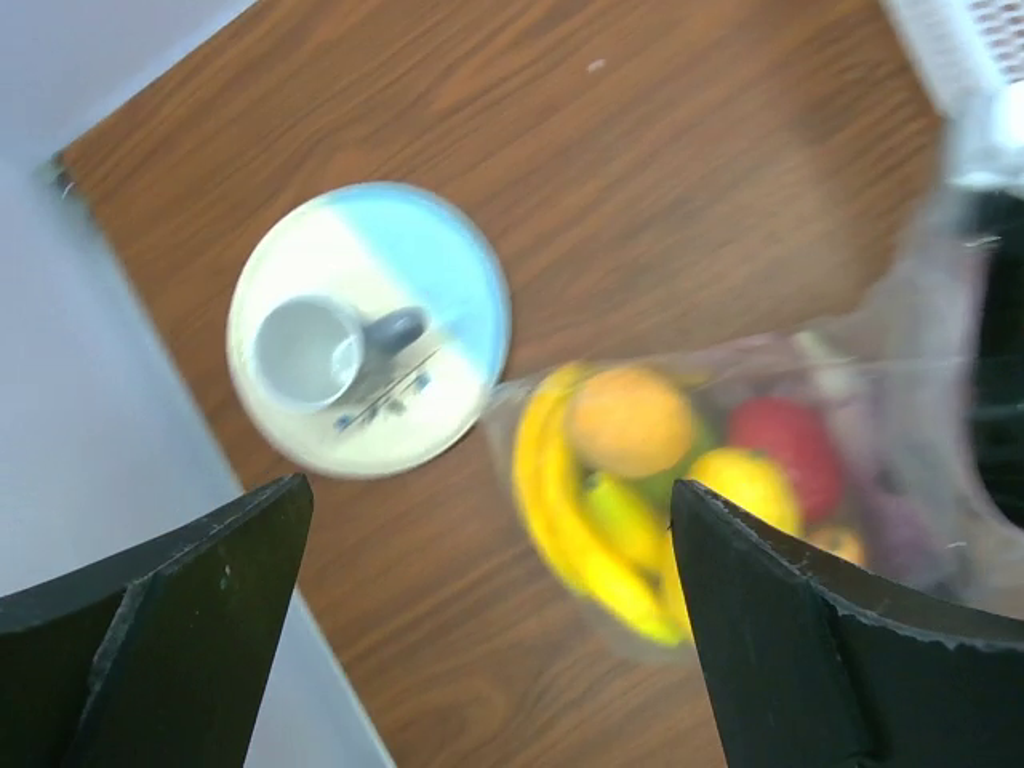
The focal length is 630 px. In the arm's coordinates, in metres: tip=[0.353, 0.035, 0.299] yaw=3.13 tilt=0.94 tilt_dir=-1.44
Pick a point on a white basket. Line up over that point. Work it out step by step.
White basket: pixel (965, 44)
Spot straight below the gripper: (573, 463)
Gap right in the image ≈ 0.213 m
Gap up in the image ≈ 0.224 m
Image right, in the arm's axes = (cos(yaw), sin(yaw)) = (cos(3.13), sin(3.13)) = (-1.000, 0.012)
Image up, in the arm's axes = (-sin(yaw), cos(yaw)) = (-0.012, -1.000)
Move = gap right * image right + gap up * image up = 0.213 * (-1.000, 0.012) + 0.224 * (-0.012, -1.000) = (-0.216, -0.221) m
Target = tip + move = (0.353, 0.035) + (-0.216, -0.221) = (0.137, -0.186) m
Length of the move = sqrt((-0.216)^2 + (-0.221)^2) = 0.309 m
Lined up to begin with (within 0.02 m)? 0.309 >= 0.02, so no
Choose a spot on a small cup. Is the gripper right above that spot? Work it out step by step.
Small cup: pixel (314, 348)
Spot straight below the gripper: (573, 463)
Gap right in the image ≈ -0.162 m
Gap up in the image ≈ 0.071 m
Image right, in the arm's axes = (cos(yaw), sin(yaw)) = (cos(3.13), sin(3.13)) = (-1.000, 0.012)
Image up, in the arm's axes = (-sin(yaw), cos(yaw)) = (-0.012, -1.000)
Move = gap right * image right + gap up * image up = -0.162 * (-1.000, 0.012) + 0.071 * (-0.012, -1.000) = (0.161, -0.073) m
Target = tip + move = (0.353, 0.035) + (0.161, -0.073) = (0.514, -0.038) m
Length of the move = sqrt(0.161^2 + (-0.073)^2) = 0.177 m
Lined up (within 0.02 m)? 0.177 >= 0.02, so no
